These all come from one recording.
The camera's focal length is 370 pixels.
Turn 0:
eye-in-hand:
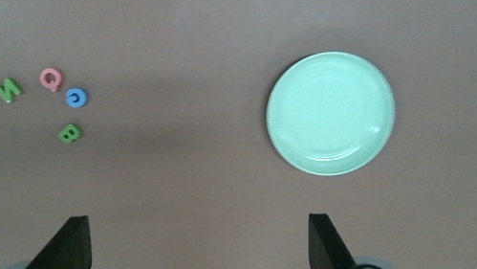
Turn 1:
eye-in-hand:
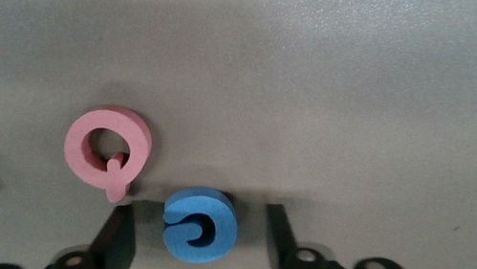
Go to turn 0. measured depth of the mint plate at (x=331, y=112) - 599 mm
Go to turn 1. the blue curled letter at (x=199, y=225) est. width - 30 mm
